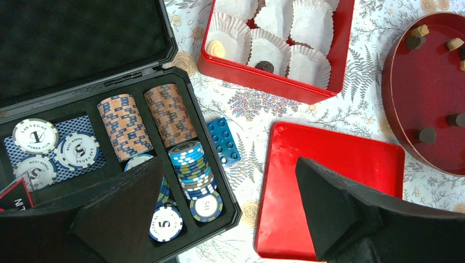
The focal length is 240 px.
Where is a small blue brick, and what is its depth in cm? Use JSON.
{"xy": [218, 128], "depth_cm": 32.5}
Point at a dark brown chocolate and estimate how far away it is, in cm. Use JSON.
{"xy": [415, 41], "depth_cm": 41.7}
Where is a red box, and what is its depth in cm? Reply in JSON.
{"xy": [236, 73], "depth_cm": 31.7}
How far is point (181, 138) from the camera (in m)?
0.263
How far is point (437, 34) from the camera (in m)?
0.456
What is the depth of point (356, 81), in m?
0.407
